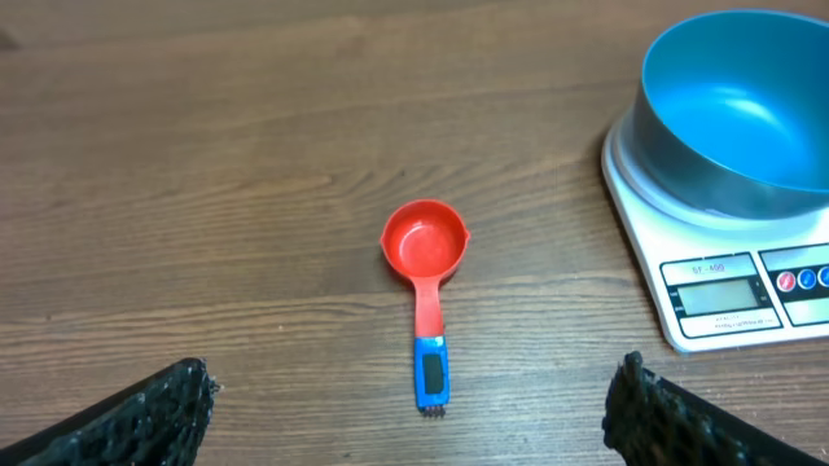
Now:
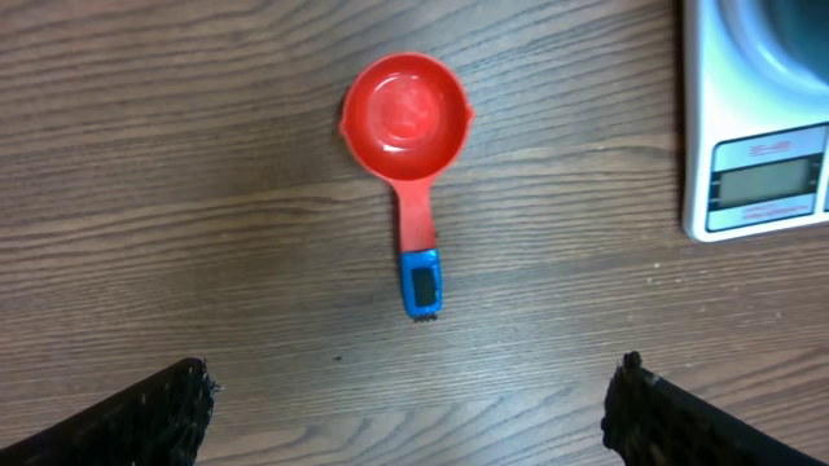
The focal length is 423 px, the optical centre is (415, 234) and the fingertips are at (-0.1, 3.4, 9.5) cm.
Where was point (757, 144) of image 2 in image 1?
[695, 265]
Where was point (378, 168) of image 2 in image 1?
[402, 269]
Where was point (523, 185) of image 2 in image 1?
[517, 302]
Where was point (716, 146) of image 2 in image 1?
[662, 266]
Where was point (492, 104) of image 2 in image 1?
[488, 247]
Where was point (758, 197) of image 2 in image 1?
[720, 310]
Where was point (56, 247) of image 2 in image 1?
[158, 328]
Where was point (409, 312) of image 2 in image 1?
[419, 404]
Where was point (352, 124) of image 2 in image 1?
[388, 240]
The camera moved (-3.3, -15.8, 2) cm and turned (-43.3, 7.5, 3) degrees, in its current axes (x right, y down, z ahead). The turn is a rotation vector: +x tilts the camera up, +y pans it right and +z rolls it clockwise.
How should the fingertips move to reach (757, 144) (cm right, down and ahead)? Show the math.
In image 1: (695, 265)
Lens distortion: small
Corrected for the turn = (695, 265) rotated by (43.3, -7.5, -3) degrees = (677, -115)
Disparity in y = -115 - 144 = -259 px
Pixels from centre = -115 - 234 = -349 px
Depth = (focal length * move down - pixels from centre * move ahead) / disparity = (423 * (-15.8) - (-349) * 2) / (-259) = (-6683.4 - (-698)) / (-259) = -5985.4 / (-259) = 23.1 cm
Right of the camera ≈ 18.9 cm
Down from the camera ≈ -5.0 cm
Offset = (right, down, depth) - fingertips = (18.9, -5.0, 23.1) - (-0.1, 3.4, 9.5) = (19.0, -8.4, 13.6) cm
Between the fingers? no
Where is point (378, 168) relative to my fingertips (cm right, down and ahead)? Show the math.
In image 1: (402, 269)
Lens distortion: small
Corrected for the turn = (402, 269) rotated by (43.3, -7.5, -3) degrees = (323, -103)
Disparity in y = -103 - 168 = -271 px
Pixels from centre = -103 - 234 = -337 px
Depth = (focal length * move down - pixels from centre * move ahead) / disparity = (423 * (-15.8) - (-337) * 2) / (-271) = (-6683.4 - (-674)) / (-271) = -6009.4 / (-271) = 22.2 cm
Right of the camera = (x - centre x) * depth / focal length = (378 - 415) * 22.2 / 423 = -1.9 cm
Down from the camera = (y - centre y) * depth / focal length = (168 - 234) * 22.2 / 423 = -3.5 cm
Offset = (right, down, depth) - fingertips = (-1.9, -3.5, 22.2) - (-0.1, 3.4, 9.5) = (-1.8, -6.9, 12.7) cm
Between the fingers? no
